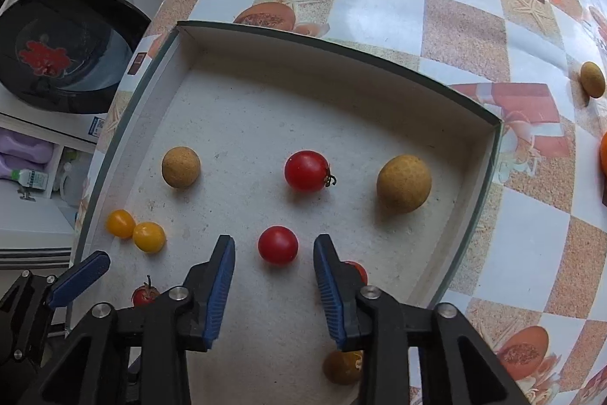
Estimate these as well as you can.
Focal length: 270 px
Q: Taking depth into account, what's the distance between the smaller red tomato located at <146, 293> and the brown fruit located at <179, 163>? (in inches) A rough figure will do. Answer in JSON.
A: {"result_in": 4}
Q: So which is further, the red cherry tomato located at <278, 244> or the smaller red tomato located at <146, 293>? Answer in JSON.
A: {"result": "smaller red tomato"}
